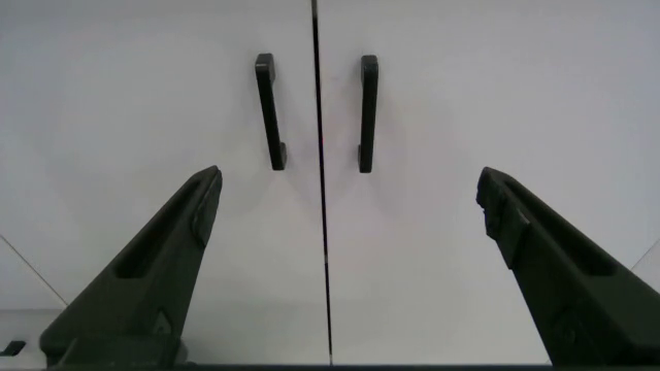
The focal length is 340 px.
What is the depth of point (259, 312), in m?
0.470
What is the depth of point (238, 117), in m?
0.269
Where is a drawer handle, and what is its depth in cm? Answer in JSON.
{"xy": [264, 65], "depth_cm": 22.6}
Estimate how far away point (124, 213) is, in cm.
34.5
